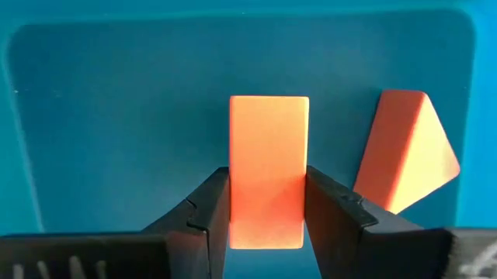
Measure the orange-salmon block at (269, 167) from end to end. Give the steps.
Actual size: about 6.3 cm
Edge pixels: (269, 96), (269, 248)
Size in pixels = 248 - 96 = 152 px
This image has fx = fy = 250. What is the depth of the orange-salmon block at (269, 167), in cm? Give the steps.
Depth = focal length * actual size / size in pixels = 250 * 6.3 / 152 = 10.4 cm
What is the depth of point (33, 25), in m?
0.121
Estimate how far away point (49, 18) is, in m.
0.120
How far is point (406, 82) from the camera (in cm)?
13.0
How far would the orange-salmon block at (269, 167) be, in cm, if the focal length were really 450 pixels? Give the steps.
Depth = focal length * actual size / size in pixels = 450 * 6.3 / 152 = 18.7 cm
